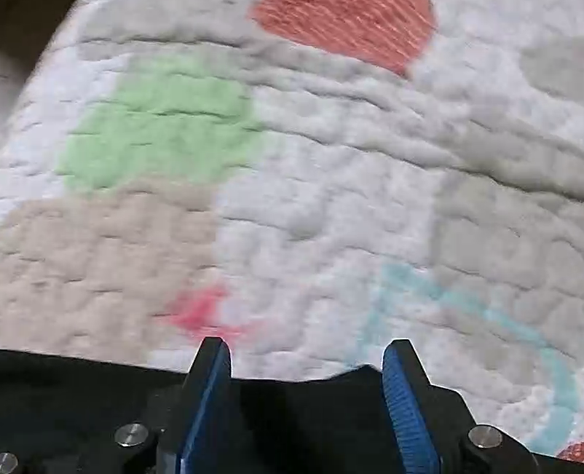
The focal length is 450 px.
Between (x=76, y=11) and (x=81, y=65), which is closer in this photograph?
(x=81, y=65)

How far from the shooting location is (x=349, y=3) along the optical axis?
20.7cm

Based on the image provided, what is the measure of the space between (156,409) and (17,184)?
0.18 metres

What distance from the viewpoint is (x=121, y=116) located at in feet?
0.67

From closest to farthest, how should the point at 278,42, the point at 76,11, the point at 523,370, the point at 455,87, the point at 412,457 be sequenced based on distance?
1. the point at 412,457
2. the point at 523,370
3. the point at 455,87
4. the point at 278,42
5. the point at 76,11

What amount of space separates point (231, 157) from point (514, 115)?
0.12 meters

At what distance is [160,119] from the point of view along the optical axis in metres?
0.20

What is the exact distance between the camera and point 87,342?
6.69 inches

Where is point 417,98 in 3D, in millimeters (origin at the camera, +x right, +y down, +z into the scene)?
(54, -60, 182)

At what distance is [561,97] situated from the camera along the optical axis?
6.84 inches

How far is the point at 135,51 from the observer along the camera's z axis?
219 millimetres

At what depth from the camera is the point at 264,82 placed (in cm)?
19.8

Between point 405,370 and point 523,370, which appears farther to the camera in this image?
point 523,370

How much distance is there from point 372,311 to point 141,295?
0.301 feet

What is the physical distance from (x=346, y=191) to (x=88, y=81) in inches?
6.11

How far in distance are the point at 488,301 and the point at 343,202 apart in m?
0.07

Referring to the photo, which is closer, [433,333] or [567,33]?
[433,333]

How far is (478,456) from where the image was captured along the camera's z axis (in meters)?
0.07

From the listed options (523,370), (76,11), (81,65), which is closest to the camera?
(523,370)

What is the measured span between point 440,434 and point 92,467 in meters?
0.07

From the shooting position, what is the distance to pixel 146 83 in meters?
0.21

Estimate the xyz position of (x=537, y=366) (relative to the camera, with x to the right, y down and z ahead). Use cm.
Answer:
(9.6, 5.1, 15.2)

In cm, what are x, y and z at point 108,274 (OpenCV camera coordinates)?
(-7.8, 1.6, 17.8)
